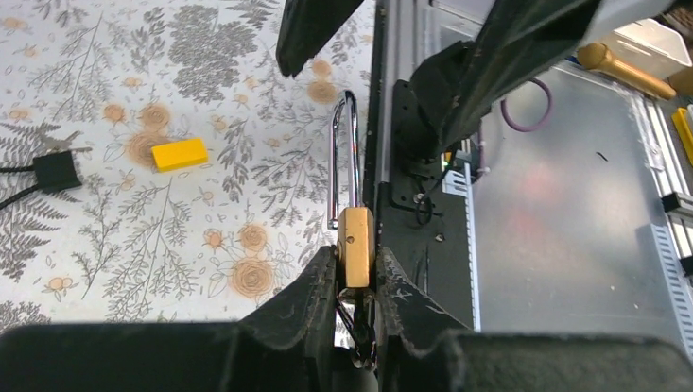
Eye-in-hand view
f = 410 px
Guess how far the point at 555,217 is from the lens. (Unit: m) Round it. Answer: 0.57
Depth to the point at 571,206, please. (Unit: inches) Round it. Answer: 23
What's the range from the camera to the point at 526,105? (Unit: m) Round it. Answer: 0.66
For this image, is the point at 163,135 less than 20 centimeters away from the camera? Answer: no
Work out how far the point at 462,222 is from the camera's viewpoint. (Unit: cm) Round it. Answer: 51
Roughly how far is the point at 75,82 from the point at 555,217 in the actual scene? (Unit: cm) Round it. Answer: 62
